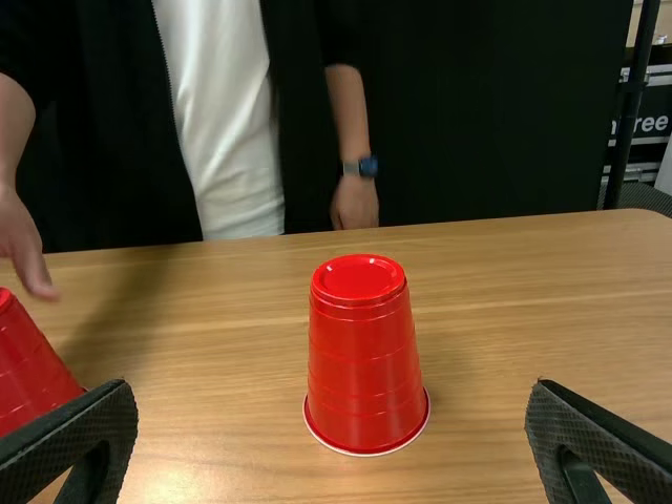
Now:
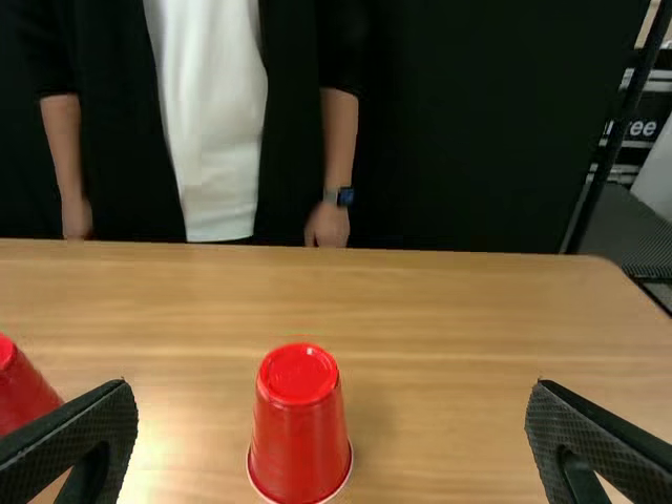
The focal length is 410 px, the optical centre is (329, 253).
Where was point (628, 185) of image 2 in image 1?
[651, 182]
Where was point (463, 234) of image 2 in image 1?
hidden
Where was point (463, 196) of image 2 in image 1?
[479, 181]
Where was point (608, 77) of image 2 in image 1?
[610, 37]
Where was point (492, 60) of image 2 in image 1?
[488, 35]
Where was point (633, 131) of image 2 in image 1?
[645, 127]
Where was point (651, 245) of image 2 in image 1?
out of view
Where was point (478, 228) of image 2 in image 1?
[499, 214]
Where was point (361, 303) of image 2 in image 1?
hidden
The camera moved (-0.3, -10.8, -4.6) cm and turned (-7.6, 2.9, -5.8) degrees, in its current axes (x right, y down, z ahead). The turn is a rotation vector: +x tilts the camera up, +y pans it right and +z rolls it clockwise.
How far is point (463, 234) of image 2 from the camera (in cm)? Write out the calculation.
Match in image 1: hidden, so can't triangulate
Depth ≈ 93.7 cm
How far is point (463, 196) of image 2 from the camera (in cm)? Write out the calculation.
Match in image 1: (479, 181)
Lens distortion: small
Corrected for the turn = (479, 181) rotated by (7.6, -2.9, 5.8) degrees = (469, 140)
Parallax in y = 140 - 196 = -56 px
Pixels from centre = 140 - 253 = -113 px
Depth = (focal length · move down - pixels from centre · move ahead) / parallax = (410 · (-10.8) - (-113) · (-4.6)) / (-56) = (-4428 - 519.8) / (-56) = -4947.8 / (-56) = 88.4 cm
